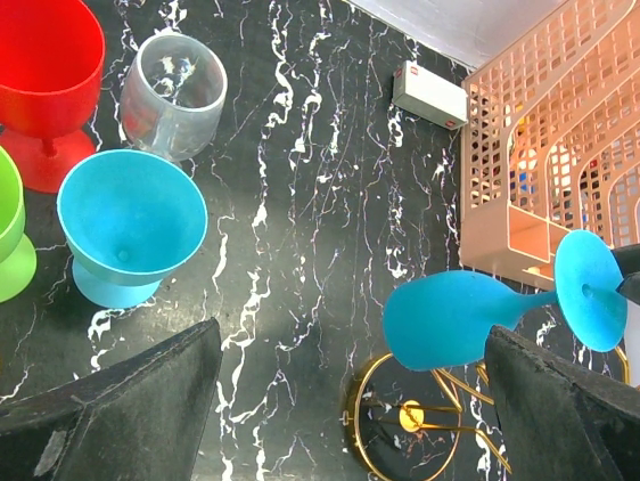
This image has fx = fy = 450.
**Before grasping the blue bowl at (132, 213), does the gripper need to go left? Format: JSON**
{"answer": true}

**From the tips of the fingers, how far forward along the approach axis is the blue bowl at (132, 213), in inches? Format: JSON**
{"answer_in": 6.6}

